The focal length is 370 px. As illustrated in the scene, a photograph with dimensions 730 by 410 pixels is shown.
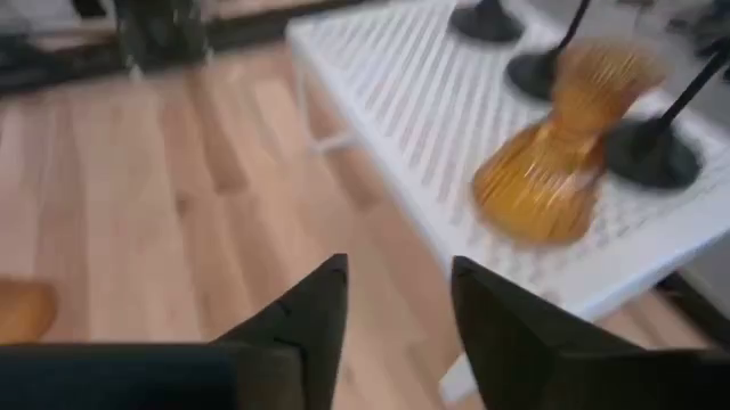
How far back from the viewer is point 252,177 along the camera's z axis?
42.3cm

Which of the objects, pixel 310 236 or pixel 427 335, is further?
pixel 310 236

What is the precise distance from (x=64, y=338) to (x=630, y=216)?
1.397ft

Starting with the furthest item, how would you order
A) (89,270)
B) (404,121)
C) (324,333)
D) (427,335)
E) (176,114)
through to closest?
(176,114)
(89,270)
(427,335)
(404,121)
(324,333)

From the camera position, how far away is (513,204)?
0.200m

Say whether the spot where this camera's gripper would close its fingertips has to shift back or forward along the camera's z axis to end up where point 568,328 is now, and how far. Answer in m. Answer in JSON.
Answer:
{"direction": "back", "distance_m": 0.045}

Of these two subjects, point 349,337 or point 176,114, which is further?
point 176,114

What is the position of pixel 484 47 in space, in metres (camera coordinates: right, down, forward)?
(0.102, -0.139, 0.318)

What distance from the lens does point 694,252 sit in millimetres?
189

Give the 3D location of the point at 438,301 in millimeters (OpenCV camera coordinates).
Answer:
(66, 85, 339)

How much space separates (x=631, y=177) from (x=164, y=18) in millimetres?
591

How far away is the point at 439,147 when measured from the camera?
24.2 cm

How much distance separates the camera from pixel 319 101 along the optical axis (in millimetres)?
508

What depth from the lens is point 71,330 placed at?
314 mm

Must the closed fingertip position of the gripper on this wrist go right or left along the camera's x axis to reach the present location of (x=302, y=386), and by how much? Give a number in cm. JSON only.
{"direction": "left", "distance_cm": 2.1}

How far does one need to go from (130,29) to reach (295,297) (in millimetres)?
611

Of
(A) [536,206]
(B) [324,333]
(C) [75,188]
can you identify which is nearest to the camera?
(B) [324,333]

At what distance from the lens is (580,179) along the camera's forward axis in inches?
7.78

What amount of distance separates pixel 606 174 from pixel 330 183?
273mm

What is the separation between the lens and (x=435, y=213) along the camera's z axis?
210mm

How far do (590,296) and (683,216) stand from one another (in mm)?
82

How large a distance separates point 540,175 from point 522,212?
0.022 metres

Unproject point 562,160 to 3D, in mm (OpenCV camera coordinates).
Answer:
(104, -26, 195)

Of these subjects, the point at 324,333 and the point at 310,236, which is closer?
the point at 324,333

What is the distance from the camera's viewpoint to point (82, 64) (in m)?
0.514

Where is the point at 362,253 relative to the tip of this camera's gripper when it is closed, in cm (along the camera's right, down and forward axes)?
(-1.5, 2.6, 25.8)

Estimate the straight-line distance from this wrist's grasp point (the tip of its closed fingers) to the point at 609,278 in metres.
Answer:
0.124
